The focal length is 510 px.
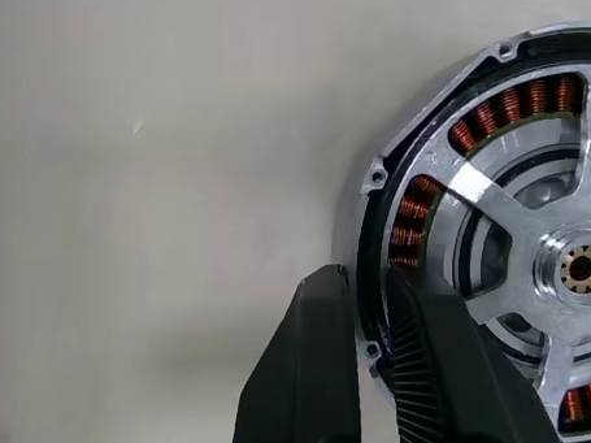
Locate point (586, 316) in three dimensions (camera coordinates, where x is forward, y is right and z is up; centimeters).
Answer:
(9.5, 5.5, -1.8)

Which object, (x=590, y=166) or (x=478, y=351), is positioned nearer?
(x=478, y=351)

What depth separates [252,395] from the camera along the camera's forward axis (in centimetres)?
6.6

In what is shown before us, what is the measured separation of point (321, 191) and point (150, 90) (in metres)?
0.044

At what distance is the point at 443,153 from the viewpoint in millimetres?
96

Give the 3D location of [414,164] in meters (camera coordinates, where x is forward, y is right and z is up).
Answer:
(0.097, 0.023, 0.011)

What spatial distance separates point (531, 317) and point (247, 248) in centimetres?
6.1

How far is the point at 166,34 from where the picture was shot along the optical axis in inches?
4.36

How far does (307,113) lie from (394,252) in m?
0.039

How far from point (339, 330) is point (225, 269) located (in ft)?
0.164

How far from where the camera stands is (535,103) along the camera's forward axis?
0.097m

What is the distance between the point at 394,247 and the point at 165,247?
5.1 cm

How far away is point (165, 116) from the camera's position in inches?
4.44

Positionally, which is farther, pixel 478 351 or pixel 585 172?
pixel 585 172

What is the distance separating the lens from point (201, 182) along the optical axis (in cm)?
11.6

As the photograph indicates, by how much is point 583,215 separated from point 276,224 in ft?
0.207

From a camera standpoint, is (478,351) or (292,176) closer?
(478,351)

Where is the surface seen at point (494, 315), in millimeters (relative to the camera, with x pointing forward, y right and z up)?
(98, 38, -18)

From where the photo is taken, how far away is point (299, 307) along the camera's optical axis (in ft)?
0.256

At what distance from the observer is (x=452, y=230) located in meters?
0.100

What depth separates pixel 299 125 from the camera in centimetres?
11.8
